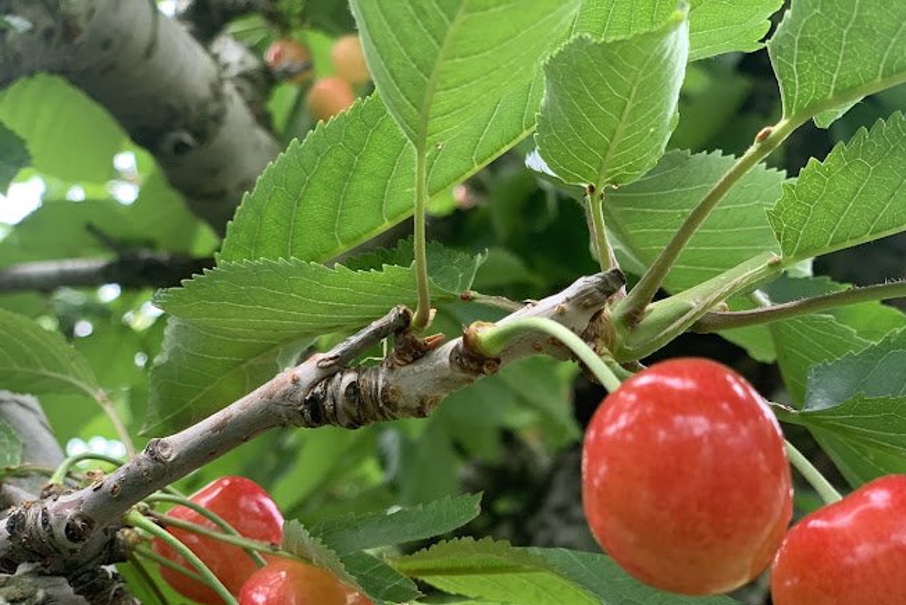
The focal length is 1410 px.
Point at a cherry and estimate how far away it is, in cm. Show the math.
Position in the image: (688, 479)
Edges: (663, 362), (710, 593)
Apparent size = √((710 - 663)² + (593 - 362)²) = 236 px
Actual size ≈ 2.2 cm
Distance from the camera = focal length × actual size / apparent size = 1410 × 2.2 / 236 = 13.1 cm
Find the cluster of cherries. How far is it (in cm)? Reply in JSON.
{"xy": [738, 518], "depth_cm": 13.0}
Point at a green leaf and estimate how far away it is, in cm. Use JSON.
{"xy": [582, 589], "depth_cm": 17.9}
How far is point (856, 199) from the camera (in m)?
0.168
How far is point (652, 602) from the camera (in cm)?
17.9
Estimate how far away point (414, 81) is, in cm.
16.1
